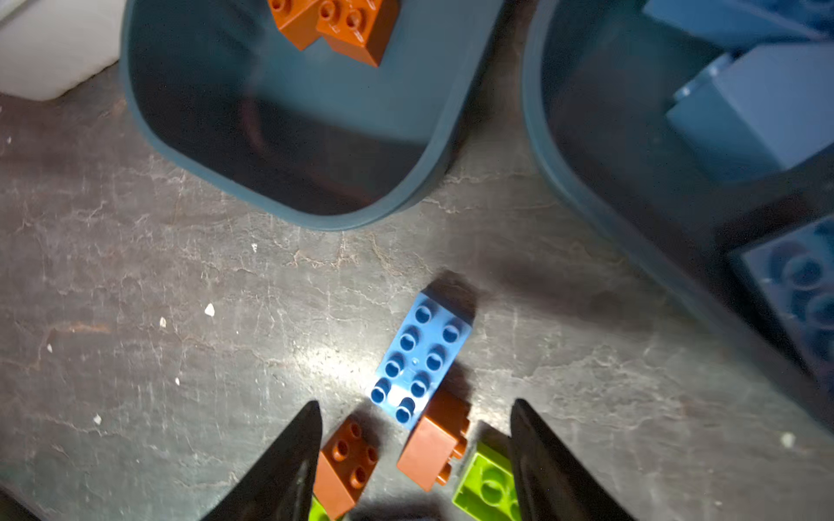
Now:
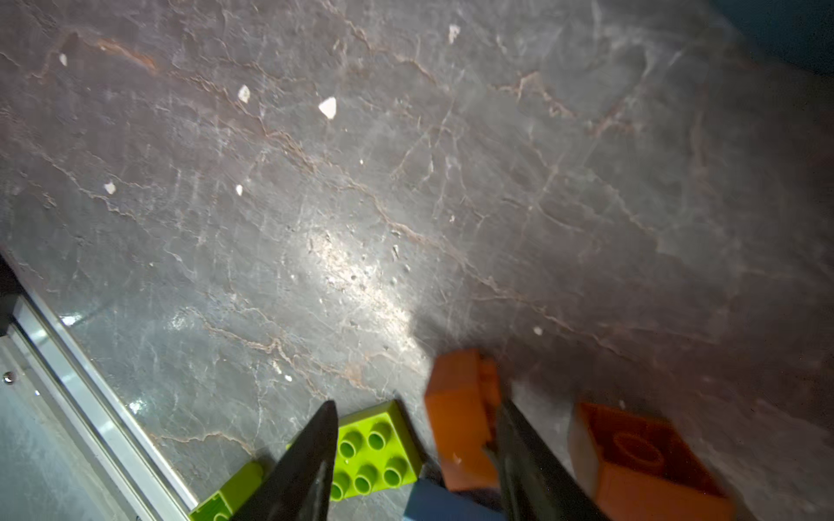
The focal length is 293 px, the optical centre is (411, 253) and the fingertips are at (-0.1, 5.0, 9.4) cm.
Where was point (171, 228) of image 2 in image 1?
[143, 427]
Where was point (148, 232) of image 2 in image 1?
[130, 438]
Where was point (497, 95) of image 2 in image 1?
[286, 268]
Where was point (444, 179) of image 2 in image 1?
[281, 322]
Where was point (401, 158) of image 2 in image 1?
[256, 321]
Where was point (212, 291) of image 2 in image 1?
[181, 460]
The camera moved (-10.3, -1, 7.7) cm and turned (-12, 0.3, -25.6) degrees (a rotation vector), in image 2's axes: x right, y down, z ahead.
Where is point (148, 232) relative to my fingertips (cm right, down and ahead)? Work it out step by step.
Same point in image 1: (130, 438)
Lens distortion: small
Corrected for the turn = (130, 438) rotated by (12, -0.3, 25.6) degrees = (107, 237)
Disparity in x = 107 - 148 = -41 px
Pixels from centre = 107 - 411 = -304 px
Depth = (focal length × move right - pixels from centre × move ahead) / disparity = (293 × (-10.3) - (-304) × 7.7) / (-41) = (-3017.9 - (-2340.8)) / (-41) = -677.1 / (-41) = 16.5 cm
Right of the camera = (x - centre x) × depth / focal length = (148 - 411) × 16.5 / 293 = -14.8 cm
Down from the camera = (y - centre y) × depth / focal length = (232 - 253) × 16.5 / 293 = -1.2 cm
Offset = (right, down, depth) - fingertips = (-14.8, -1.2, 16.5) - (-0.1, 5.0, 9.4) = (-14.7, -6.2, 7.1) cm
Would closing now pinch that exact spot? no
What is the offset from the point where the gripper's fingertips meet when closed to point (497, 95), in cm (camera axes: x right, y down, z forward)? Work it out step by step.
Same point in image 1: (286, 268)
Lens distortion: small
Corrected for the turn = (286, 268) rotated by (12, -0.3, 25.6) degrees = (300, 150)
Disparity in x = 300 - 497 = -197 px
Pixels from centre = 300 - 411 = -111 px
Depth = (focal length × move right - pixels from centre × move ahead) / disparity = (293 × (-10.3) - (-111) × 7.7) / (-197) = (-3017.9 - (-854.7)) / (-197) = -2163.2 / (-197) = 11.0 cm
Right of the camera ≈ 3.2 cm
Down from the camera ≈ -5.6 cm
Offset = (right, down, depth) - fingertips = (3.2, -5.6, 11.0) - (-0.1, 5.0, 9.4) = (3.3, -10.6, 1.6) cm
Would closing now pinch that exact spot? no
